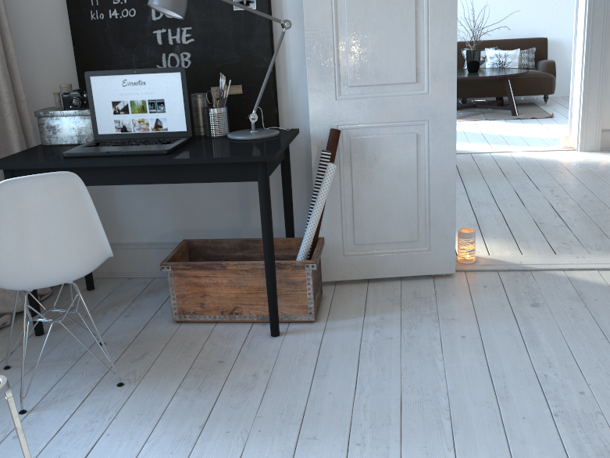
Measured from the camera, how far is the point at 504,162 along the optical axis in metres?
5.79

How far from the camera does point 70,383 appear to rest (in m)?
2.56

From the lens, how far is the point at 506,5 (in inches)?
375

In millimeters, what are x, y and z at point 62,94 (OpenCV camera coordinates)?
(-1087, -605, 3131)

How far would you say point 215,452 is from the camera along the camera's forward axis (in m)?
2.09

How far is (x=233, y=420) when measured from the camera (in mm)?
2256

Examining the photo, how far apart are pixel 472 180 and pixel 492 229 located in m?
1.24

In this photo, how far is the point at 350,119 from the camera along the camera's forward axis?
3121 millimetres

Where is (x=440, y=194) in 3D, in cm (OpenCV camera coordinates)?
(64, -16, 323)

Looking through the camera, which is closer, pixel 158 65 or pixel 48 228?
pixel 48 228

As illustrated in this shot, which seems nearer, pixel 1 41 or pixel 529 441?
pixel 529 441

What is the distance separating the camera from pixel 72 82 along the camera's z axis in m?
3.39

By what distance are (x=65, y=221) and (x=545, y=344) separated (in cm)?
180

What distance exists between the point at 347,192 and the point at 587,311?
116 centimetres

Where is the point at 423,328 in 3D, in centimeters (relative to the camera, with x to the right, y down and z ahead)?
(49, 41, 283)

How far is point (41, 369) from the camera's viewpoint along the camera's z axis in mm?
2683

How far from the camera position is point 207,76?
128 inches

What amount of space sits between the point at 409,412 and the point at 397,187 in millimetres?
1259

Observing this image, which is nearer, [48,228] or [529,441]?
[529,441]

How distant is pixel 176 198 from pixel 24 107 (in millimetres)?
825

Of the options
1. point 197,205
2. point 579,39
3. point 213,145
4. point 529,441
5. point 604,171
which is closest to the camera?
point 529,441

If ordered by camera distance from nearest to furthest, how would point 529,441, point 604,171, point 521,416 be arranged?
point 529,441, point 521,416, point 604,171

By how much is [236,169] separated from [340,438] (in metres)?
1.09
